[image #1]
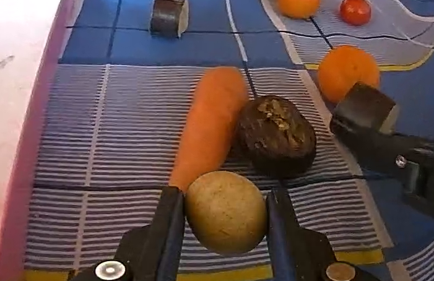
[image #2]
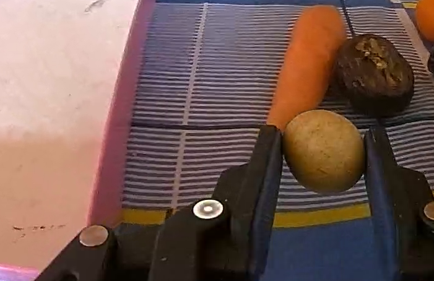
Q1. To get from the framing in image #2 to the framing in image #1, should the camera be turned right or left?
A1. right

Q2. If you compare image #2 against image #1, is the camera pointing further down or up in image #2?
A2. down

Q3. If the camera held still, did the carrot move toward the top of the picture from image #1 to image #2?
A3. yes

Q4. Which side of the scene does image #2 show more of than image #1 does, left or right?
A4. left

